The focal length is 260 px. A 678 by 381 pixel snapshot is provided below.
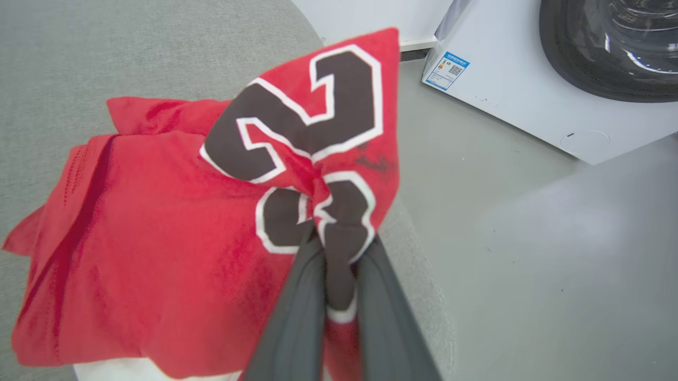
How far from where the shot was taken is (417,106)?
28.59 inches

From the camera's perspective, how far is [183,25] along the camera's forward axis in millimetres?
239

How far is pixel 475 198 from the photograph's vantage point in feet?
2.108

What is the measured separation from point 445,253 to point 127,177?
0.583 metres

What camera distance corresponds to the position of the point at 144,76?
205 millimetres

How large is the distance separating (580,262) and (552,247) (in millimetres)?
81

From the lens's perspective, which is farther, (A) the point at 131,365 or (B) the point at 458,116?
(B) the point at 458,116

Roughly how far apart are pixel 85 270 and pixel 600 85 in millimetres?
801

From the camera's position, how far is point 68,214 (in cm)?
13.4

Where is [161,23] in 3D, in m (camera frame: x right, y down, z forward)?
(-0.164, -0.153, 0.235)

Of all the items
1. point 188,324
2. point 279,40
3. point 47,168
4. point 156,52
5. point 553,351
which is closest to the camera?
point 188,324

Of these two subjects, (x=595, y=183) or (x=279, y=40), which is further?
(x=595, y=183)

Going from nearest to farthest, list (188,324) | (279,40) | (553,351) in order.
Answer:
(188,324)
(279,40)
(553,351)

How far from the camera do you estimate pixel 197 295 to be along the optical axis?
4.85 inches

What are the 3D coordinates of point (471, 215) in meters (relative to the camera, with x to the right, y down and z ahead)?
(0.324, 0.070, 0.621)

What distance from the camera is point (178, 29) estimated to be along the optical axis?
0.235m

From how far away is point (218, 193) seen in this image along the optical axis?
139 millimetres

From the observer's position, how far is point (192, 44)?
0.230 m

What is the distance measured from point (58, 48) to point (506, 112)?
34.27 inches

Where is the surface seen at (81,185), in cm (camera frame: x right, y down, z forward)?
(-14.0, -0.1, 13.7)

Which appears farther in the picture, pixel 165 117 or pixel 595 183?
pixel 595 183

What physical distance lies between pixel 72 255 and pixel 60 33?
205 mm

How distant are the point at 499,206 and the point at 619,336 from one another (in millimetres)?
403
